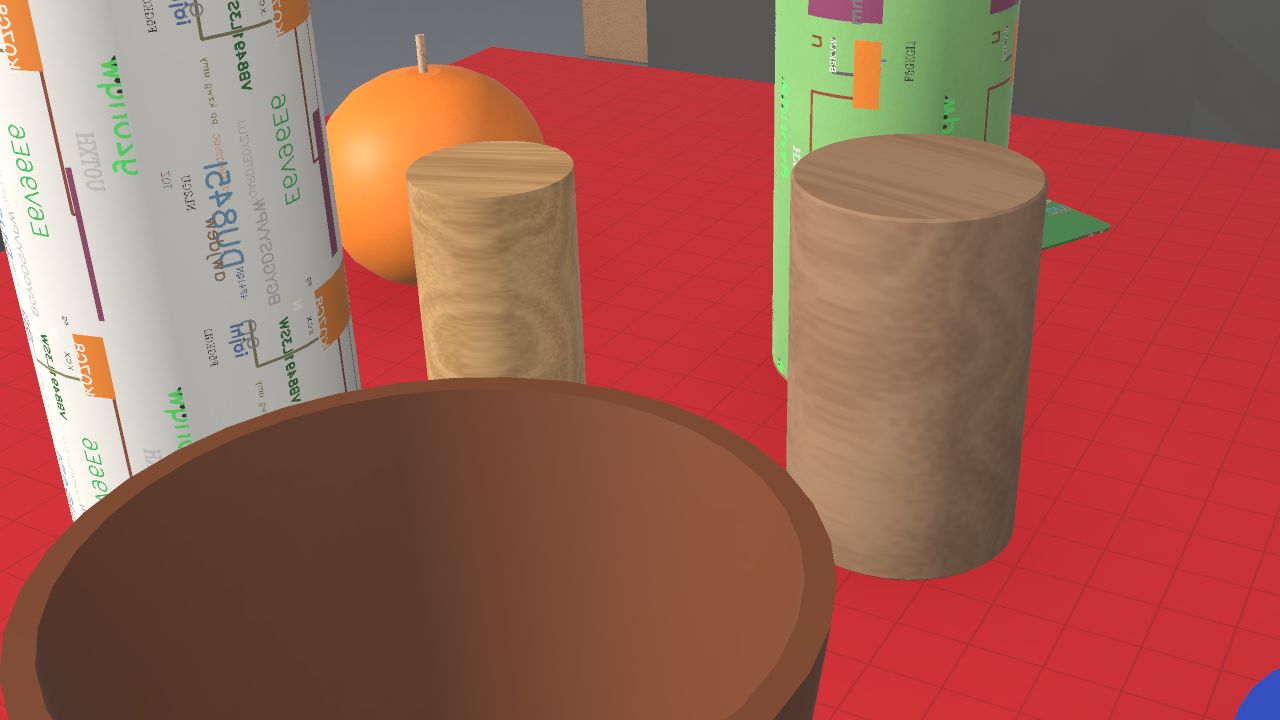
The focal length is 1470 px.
Q1. What's farther from the viewpoint: point (x=778, y=92) or the cylinder located at (x=912, y=346)? Reply in plain English.
A1. That would be point (x=778, y=92).

Q2. What's farther from the viewpoint: point (x=846, y=485) or point (x=779, y=271)? Reply in plain English.
A2. That would be point (x=779, y=271).

Q3. What's farther from the viewpoint: point (x=637, y=439) or point (x=340, y=254)? Reply in plain English.
A3. That would be point (x=340, y=254).

Q4. What's farther from the viewpoint: point (x=679, y=190) or point (x=918, y=612)? Reply in plain English.
A4. That would be point (x=679, y=190).

Q5. Not the pixel distance, the real one: how far is point (x=846, y=485) from the cylinder located at (x=912, y=346) in m? Reply in plain English.
A5. Around 0.034 meters, point to point.

